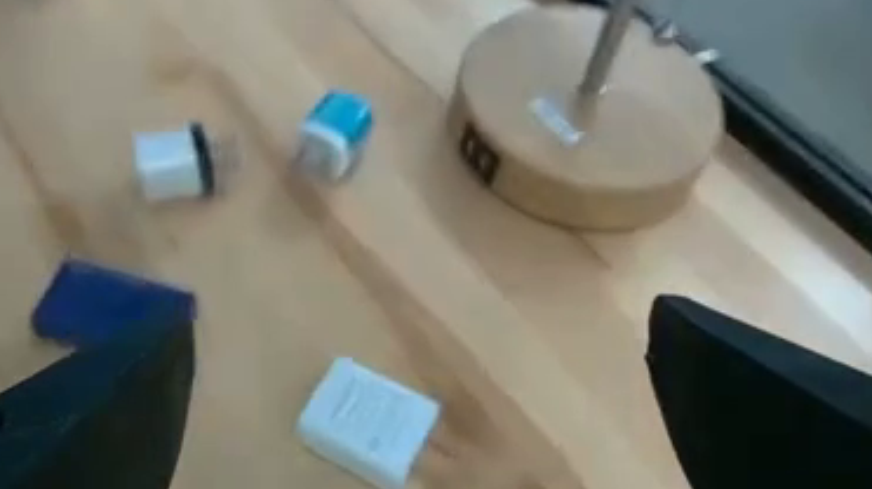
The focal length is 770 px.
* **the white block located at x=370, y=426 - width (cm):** 4.6
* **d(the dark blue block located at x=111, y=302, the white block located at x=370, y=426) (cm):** 12.2
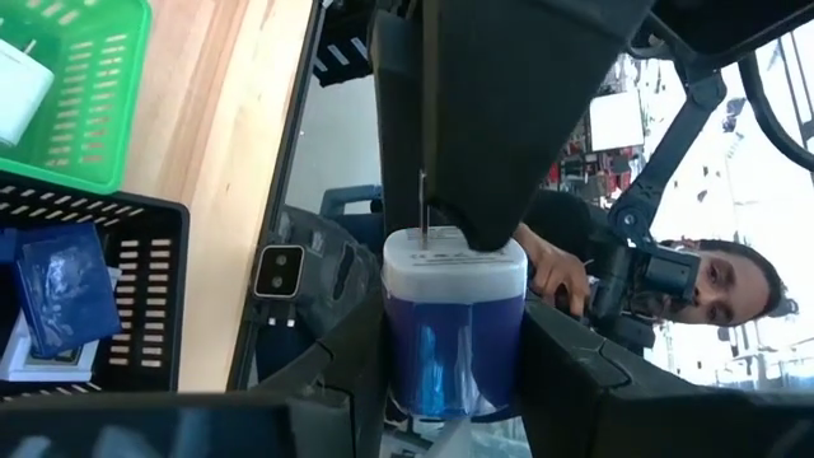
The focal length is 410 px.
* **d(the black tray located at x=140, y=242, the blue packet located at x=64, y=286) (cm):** 4.8
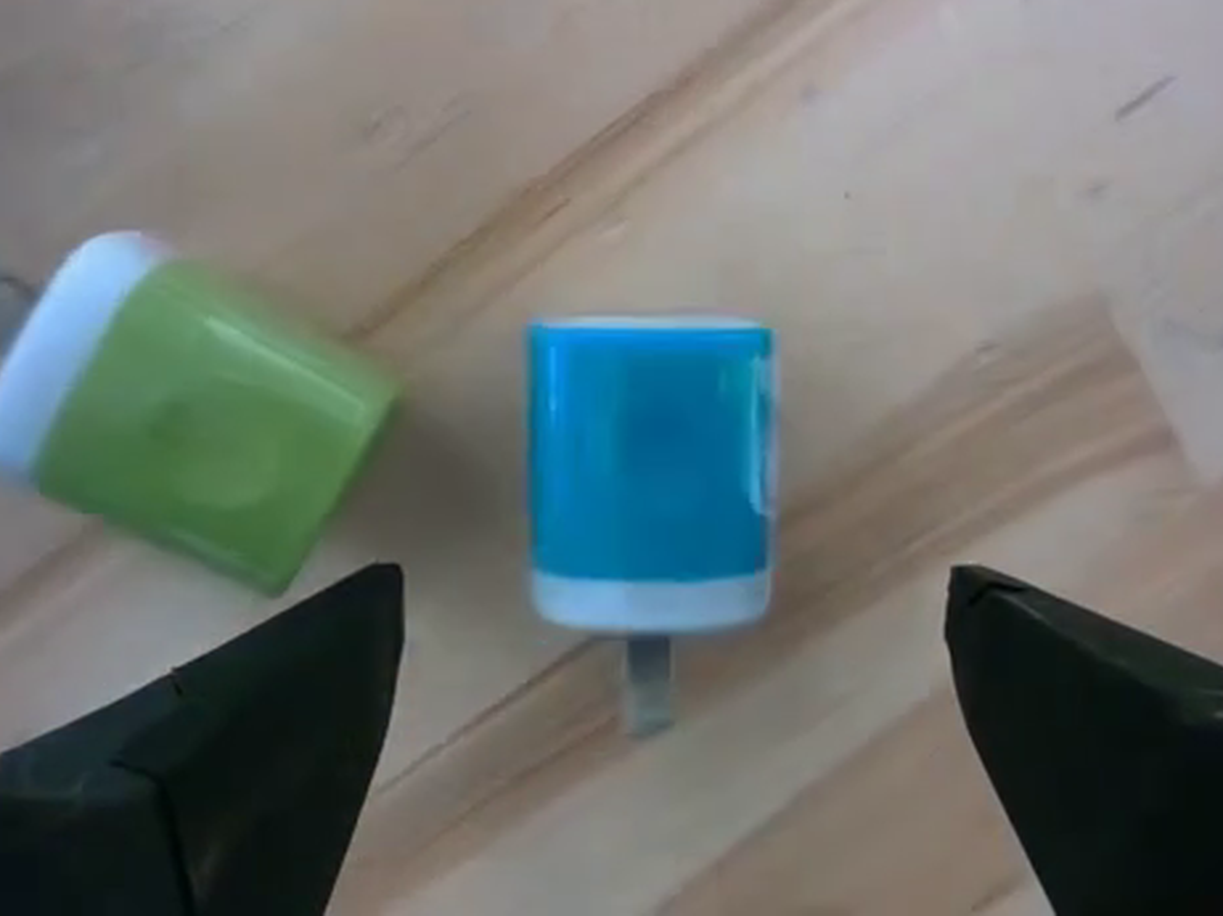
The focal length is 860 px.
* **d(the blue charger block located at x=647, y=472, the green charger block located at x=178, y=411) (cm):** 4.9
